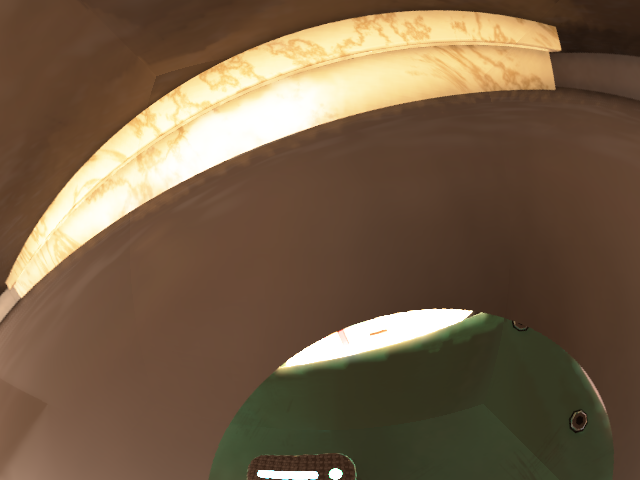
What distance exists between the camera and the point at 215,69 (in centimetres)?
23.7

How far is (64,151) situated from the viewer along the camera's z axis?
0.559 ft

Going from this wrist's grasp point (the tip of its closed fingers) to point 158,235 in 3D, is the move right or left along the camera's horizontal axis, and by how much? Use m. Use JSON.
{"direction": "left", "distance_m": 0.057}

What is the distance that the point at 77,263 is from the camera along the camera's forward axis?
0.435 feet

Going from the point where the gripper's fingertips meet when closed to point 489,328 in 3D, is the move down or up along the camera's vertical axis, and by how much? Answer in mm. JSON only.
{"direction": "down", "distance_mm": 21}

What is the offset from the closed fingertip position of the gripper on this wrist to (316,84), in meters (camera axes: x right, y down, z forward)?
(-0.006, -0.208, 0.137)

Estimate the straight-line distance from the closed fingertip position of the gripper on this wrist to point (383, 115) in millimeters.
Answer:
114

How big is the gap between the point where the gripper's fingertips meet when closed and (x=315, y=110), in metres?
0.235

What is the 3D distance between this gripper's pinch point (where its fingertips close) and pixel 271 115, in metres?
0.242

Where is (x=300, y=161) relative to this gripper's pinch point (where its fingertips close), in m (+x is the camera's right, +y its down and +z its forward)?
(-0.008, -0.027, -0.057)

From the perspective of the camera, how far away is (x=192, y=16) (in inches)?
4.17

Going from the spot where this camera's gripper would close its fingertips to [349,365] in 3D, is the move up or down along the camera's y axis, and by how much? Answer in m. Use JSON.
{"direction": "down", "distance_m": 0.028}

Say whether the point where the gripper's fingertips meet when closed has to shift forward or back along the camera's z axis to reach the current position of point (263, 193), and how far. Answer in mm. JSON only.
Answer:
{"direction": "back", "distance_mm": 81}

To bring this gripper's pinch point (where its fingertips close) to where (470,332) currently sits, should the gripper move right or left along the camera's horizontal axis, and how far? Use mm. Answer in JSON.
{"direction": "right", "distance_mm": 29}

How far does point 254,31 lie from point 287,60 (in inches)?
2.56

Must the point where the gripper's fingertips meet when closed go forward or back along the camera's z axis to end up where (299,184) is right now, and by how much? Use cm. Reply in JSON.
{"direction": "back", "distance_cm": 8.6}

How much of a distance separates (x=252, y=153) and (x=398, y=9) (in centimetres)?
26.1

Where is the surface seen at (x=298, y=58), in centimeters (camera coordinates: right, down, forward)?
(-2.6, -22.2, 23.7)

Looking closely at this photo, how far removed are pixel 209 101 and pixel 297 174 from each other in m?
0.282

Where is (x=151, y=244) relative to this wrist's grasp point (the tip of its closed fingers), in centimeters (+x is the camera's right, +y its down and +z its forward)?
(-5.5, 0.5, -8.1)
